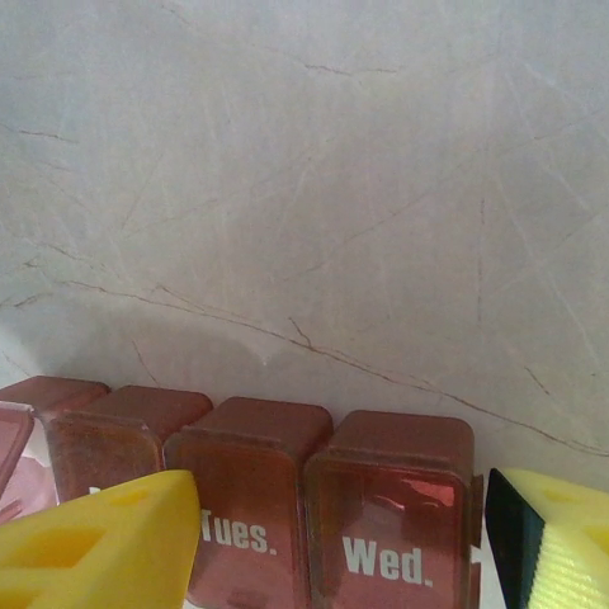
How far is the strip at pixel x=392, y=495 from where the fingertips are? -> 1.4 centimeters.
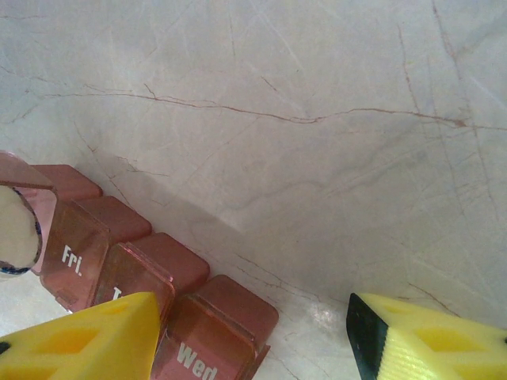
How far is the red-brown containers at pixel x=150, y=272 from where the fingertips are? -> 3.4 centimeters.
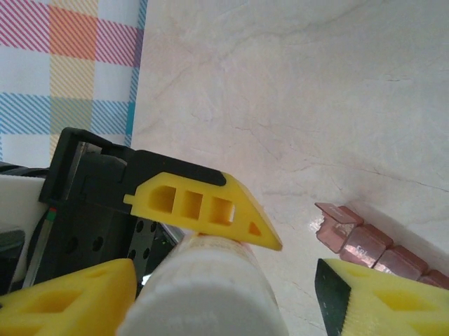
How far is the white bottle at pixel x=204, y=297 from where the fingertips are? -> 3.5 centimeters.
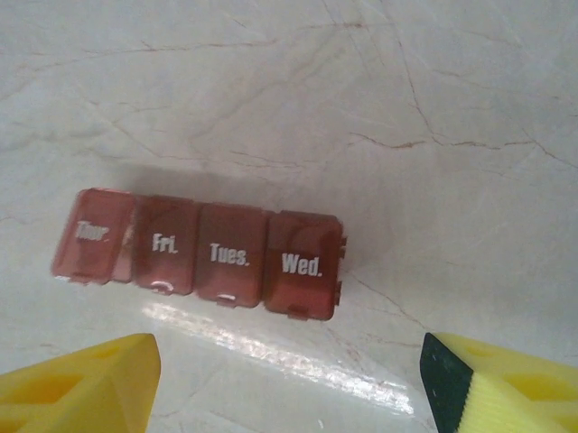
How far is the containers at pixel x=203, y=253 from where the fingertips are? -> 6.2 centimeters.
